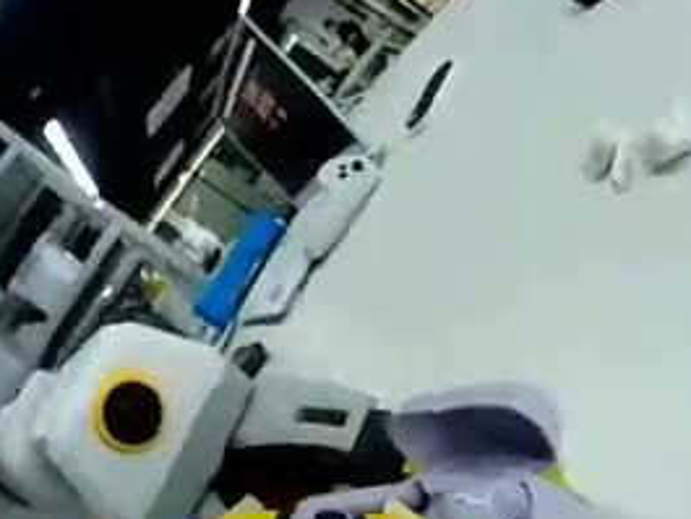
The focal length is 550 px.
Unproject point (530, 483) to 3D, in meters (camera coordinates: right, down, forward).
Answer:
(0.038, 0.046, 0.102)

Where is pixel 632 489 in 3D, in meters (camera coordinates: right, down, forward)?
(0.071, 0.056, 0.114)

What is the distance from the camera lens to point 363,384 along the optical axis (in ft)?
1.008

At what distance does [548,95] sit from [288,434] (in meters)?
0.257

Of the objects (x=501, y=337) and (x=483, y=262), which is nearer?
(x=501, y=337)

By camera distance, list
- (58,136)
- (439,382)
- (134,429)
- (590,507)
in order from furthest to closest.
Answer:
(58,136), (439,382), (134,429), (590,507)

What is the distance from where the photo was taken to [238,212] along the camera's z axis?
6.271 meters

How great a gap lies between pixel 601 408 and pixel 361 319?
0.816 ft

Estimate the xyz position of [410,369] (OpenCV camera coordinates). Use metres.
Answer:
(0.032, 0.054, 0.266)

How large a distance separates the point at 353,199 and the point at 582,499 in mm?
500

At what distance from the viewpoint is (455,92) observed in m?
0.558

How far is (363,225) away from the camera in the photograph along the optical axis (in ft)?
1.815

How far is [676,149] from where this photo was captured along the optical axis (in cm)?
16.6

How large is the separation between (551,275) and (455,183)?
0.599 feet

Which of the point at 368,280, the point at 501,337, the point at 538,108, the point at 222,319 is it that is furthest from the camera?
the point at 222,319

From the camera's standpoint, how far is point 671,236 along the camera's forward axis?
6.08 inches

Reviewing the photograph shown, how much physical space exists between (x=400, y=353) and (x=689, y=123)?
18.4cm

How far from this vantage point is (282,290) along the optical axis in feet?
2.106

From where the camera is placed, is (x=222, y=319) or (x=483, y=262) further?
(x=222, y=319)

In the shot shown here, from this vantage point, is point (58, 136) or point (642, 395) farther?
point (58, 136)

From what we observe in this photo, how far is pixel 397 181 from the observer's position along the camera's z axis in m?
0.536

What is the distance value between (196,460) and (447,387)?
10.7 cm

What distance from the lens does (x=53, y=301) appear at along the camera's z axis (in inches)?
78.04
